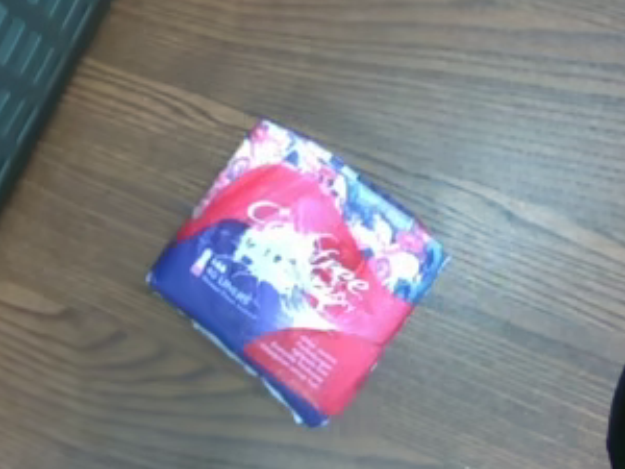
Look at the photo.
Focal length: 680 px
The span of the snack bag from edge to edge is 13 cm.
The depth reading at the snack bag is 37 cm.
